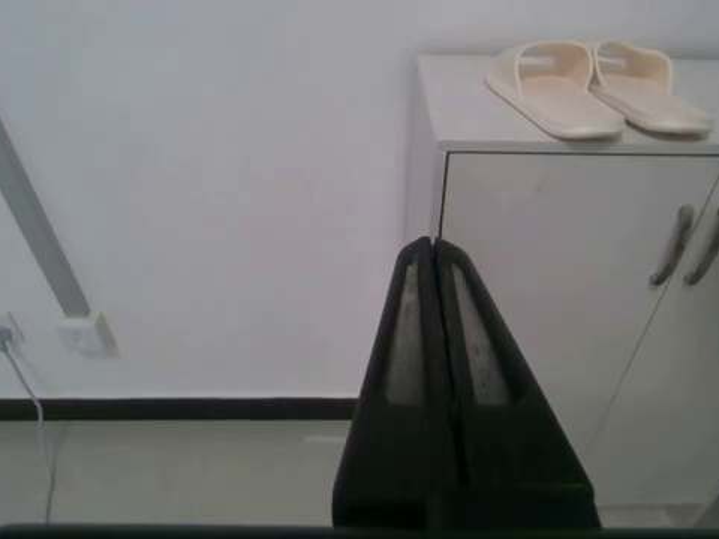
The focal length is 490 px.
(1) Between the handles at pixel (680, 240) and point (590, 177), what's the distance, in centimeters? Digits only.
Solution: 10.0
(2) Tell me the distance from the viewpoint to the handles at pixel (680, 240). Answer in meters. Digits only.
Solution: 0.373
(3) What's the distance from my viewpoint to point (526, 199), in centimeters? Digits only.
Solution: 35.9
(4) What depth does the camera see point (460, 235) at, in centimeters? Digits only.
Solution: 37.6
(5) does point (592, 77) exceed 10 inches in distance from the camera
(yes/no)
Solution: yes
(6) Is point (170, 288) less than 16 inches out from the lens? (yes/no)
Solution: no
